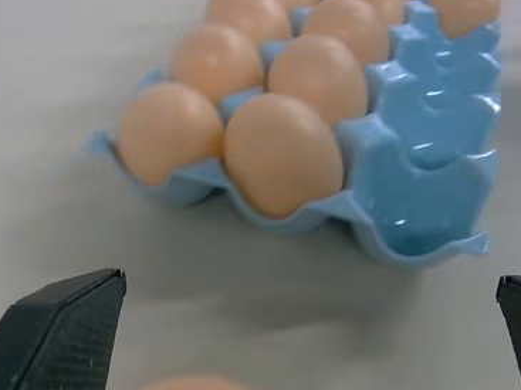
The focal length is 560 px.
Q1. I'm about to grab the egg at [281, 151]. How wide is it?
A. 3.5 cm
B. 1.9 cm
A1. A. 3.5 cm

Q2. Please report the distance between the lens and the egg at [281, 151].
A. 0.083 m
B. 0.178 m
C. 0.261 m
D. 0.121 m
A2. B. 0.178 m

